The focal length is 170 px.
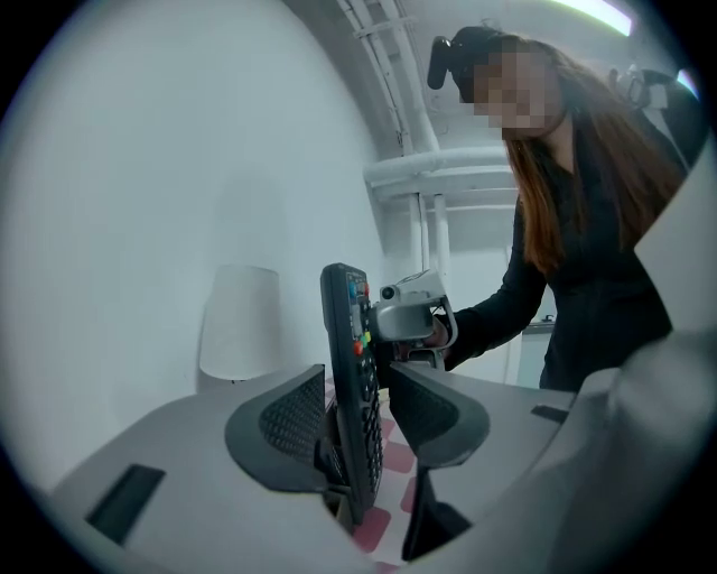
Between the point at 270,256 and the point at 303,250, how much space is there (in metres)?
0.140

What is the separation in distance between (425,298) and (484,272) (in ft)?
4.478

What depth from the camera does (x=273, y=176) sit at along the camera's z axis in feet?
1.407

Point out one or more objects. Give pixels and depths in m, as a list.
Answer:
- remote control [350,371]: 0.081 m

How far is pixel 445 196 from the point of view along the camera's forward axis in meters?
1.189

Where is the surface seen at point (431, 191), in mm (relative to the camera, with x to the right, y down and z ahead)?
(570, -741, 1156)

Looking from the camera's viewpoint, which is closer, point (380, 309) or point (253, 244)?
point (380, 309)

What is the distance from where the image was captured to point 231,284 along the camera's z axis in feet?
0.720

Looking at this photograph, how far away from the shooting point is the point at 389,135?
1.561 metres

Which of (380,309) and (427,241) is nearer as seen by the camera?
(380,309)

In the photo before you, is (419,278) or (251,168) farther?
(251,168)

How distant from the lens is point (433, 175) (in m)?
1.079

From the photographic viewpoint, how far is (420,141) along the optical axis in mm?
1210

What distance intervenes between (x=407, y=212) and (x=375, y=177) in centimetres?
51.0

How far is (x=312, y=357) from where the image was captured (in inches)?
23.29

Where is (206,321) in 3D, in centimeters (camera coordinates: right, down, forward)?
(-23.1, 5.3, 20.3)

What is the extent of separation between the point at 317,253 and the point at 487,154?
4.020ft

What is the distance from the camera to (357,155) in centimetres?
99.4
